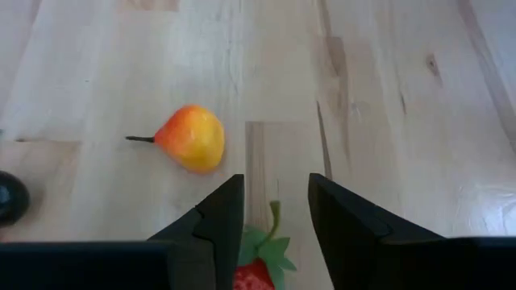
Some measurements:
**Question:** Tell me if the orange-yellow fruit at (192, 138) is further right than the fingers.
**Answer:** No

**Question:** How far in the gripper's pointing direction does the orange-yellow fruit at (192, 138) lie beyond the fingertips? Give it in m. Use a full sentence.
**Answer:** The fingertips would come level with the orange-yellow fruit at (192, 138) after a forward move of 0.013 metres.

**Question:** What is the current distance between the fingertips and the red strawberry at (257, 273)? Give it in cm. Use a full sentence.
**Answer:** Measured from the fingertips, the red strawberry at (257, 273) is 3.4 centimetres away.

